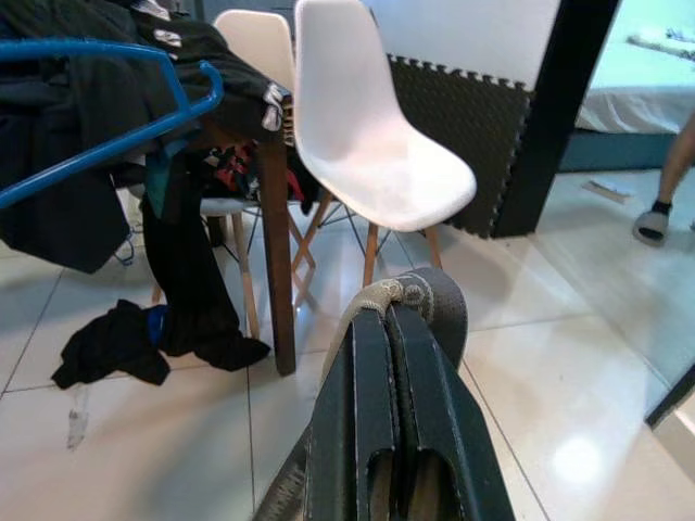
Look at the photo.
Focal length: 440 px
Looking at this photo, what's the depth of the spot at (386, 203) (metres)?
The spot at (386, 203) sits about 1.004 metres away.
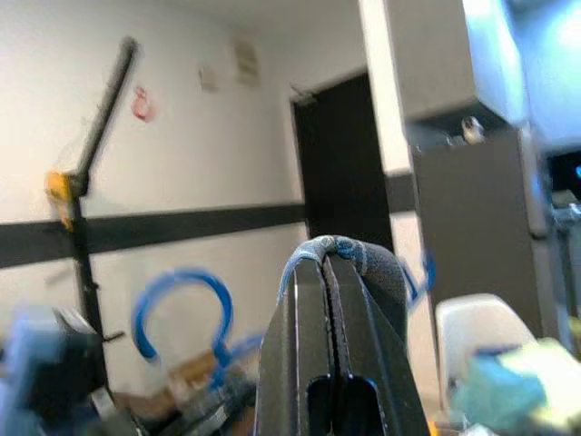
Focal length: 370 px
Looking at this photo, what's the depth of the spot at (303, 317) (metres)?
The spot at (303, 317) sits about 0.079 metres away.
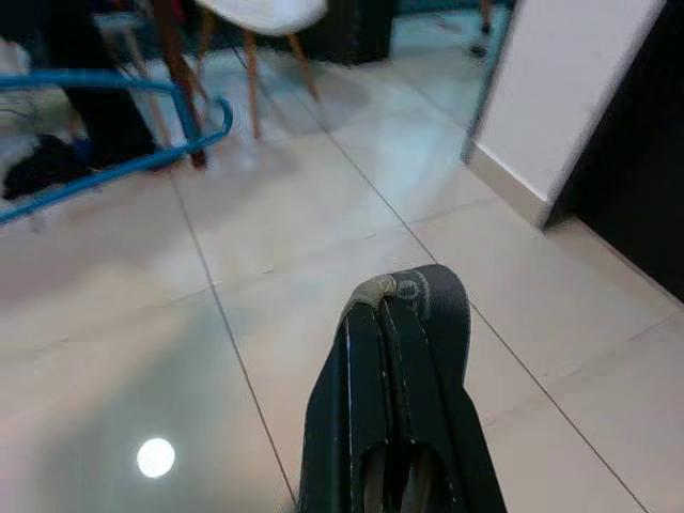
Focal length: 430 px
Looking at this photo, what's the depth of the spot at (426, 234) (metres)?
The spot at (426, 234) sits about 1.224 metres away.
